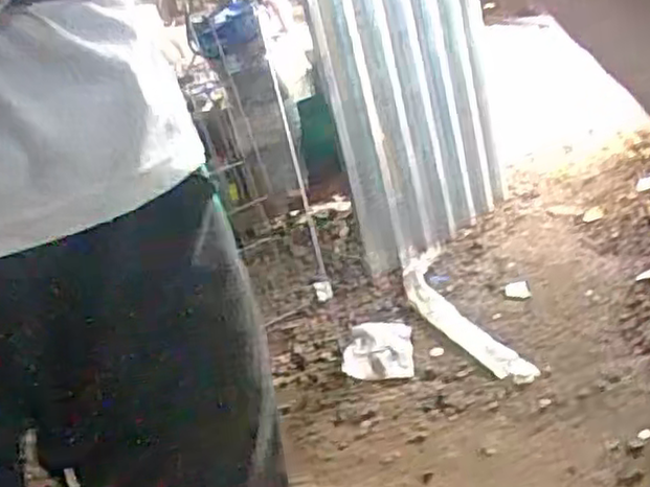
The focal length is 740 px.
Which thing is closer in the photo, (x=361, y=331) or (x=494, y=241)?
(x=361, y=331)

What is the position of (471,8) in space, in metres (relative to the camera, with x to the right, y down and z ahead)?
(0.417, -0.669, 2.090)

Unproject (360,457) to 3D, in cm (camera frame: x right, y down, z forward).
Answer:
(6.9, 41.1, 141.8)

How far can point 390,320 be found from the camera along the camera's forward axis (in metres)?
1.80

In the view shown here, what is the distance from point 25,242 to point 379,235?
151.1 cm

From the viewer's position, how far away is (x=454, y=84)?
211.7cm

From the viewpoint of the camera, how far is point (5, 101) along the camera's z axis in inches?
16.45

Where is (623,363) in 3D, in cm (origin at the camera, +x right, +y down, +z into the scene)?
(63.4, 25.5, 155.0)

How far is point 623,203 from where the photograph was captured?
2.11 metres

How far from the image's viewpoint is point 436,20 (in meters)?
2.02

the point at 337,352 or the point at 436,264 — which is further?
the point at 436,264

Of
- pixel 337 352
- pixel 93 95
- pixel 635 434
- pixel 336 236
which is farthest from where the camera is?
pixel 336 236

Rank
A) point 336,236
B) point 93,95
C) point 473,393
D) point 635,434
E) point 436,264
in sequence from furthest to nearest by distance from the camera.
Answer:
1. point 336,236
2. point 436,264
3. point 473,393
4. point 635,434
5. point 93,95

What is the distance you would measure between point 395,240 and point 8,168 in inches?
61.97

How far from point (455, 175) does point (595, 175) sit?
1.839 ft

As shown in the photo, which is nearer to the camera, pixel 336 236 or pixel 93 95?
pixel 93 95

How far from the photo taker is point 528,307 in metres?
1.82

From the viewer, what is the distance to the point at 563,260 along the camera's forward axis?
1941mm

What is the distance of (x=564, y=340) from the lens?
1.65 m

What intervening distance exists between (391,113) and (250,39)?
0.41 meters

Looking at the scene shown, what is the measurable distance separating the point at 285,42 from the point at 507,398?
1203mm

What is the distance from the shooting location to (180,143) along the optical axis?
52.6 centimetres

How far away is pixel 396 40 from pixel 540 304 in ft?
2.56
